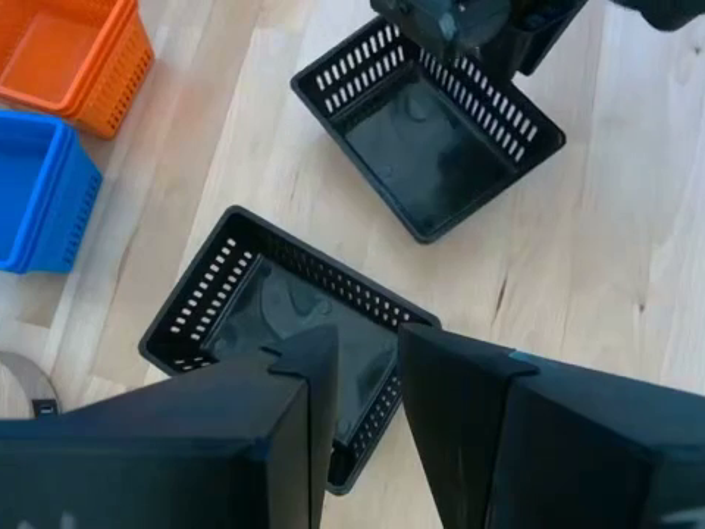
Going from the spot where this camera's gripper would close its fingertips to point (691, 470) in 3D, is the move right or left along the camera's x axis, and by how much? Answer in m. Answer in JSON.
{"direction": "right", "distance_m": 0.022}

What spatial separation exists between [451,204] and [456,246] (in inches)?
1.24

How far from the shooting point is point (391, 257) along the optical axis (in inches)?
13.83

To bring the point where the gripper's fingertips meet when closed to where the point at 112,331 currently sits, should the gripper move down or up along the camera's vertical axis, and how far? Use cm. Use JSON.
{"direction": "down", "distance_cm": 3.1}

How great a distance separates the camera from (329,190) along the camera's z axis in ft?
1.21

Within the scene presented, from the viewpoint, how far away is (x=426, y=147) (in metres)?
0.37

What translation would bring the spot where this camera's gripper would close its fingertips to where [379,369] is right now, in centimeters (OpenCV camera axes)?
(1.5, 5.2, 21.7)

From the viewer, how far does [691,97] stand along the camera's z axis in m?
0.37

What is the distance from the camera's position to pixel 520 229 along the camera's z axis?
0.35m

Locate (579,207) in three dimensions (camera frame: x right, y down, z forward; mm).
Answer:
(162, -41, 351)

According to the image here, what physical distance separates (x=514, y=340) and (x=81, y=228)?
0.34 m

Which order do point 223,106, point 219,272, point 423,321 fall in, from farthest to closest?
point 223,106
point 219,272
point 423,321

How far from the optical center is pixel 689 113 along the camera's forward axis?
36.5cm

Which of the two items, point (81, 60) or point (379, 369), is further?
point (81, 60)

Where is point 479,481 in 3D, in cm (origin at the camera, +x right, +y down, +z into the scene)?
(1.7, 2.8, 6.3)

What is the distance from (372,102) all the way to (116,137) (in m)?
0.22

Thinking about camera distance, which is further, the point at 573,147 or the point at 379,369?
the point at 573,147

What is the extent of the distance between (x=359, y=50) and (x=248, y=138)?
0.11 meters

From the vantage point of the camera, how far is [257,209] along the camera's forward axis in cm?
37.1

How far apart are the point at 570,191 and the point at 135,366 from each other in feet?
1.13

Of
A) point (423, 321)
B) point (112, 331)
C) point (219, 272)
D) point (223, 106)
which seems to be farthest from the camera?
point (223, 106)

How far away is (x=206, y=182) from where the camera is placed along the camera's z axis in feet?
1.25

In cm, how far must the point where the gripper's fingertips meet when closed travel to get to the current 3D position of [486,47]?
24.2

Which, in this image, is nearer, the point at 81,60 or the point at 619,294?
the point at 619,294

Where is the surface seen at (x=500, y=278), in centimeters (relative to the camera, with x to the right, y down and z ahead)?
(10.3, 1.0, 34.1)

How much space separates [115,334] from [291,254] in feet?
0.51

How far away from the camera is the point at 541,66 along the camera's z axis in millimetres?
386
